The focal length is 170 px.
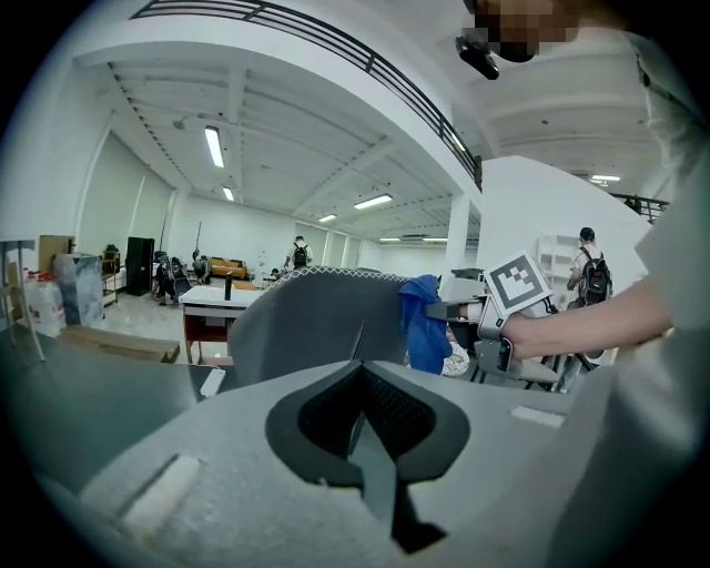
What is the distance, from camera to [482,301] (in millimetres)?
199

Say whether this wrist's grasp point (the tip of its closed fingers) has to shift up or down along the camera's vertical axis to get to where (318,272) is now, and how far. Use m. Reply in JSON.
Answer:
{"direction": "up", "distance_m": 0.065}

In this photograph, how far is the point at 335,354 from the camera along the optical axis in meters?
0.28

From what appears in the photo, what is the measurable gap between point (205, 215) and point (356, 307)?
6.10 m

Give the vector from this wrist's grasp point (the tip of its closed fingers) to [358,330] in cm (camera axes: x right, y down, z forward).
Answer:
(-0.5, 3.1, 17.1)

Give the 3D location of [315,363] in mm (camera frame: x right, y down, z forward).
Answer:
(-70, 140, 263)

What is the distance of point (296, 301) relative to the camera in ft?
0.70

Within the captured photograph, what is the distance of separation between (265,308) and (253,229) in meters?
5.56

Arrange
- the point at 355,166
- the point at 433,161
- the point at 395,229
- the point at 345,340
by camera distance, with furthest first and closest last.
the point at 395,229, the point at 355,166, the point at 433,161, the point at 345,340

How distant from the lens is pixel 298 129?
178.5cm

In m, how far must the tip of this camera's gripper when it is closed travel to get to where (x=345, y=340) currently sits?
0.17

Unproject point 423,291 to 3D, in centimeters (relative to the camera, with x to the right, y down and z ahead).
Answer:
(11.8, 1.8, 28.9)

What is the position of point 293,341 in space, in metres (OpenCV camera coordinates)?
(-0.094, 0.089, 0.232)

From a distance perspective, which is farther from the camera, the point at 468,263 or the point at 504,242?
the point at 468,263

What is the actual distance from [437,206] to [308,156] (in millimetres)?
2738

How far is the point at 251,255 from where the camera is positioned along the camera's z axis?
4.64 meters

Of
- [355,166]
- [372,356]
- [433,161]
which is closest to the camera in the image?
[372,356]

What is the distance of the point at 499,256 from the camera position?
2646mm

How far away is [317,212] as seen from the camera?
486.0 centimetres

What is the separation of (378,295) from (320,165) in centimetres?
336.8

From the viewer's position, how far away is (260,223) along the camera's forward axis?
4.62 m

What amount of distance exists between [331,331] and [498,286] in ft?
0.79

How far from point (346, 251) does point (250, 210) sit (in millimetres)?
3369

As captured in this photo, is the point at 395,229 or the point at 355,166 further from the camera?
the point at 395,229

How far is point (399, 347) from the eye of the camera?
0.36 meters

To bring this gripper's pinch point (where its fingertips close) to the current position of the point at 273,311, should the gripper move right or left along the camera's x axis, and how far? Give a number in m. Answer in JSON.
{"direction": "left", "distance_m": 0.118}

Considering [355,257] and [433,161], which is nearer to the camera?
[433,161]
